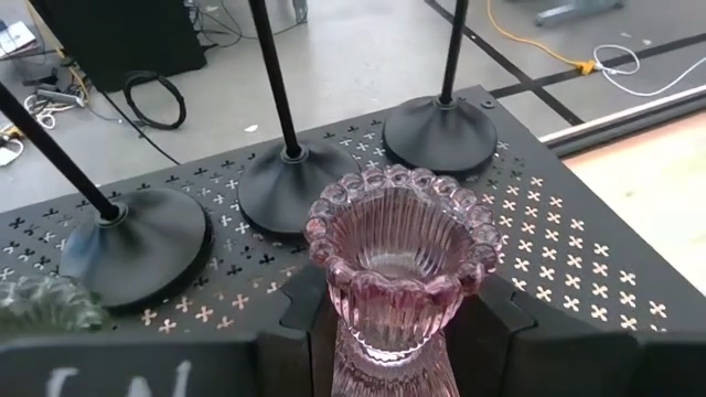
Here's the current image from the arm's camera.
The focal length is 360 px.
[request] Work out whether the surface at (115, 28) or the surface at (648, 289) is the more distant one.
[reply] surface at (115, 28)
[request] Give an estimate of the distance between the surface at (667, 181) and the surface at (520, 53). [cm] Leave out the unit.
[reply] 207
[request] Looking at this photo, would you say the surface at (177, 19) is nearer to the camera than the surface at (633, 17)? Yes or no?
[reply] yes
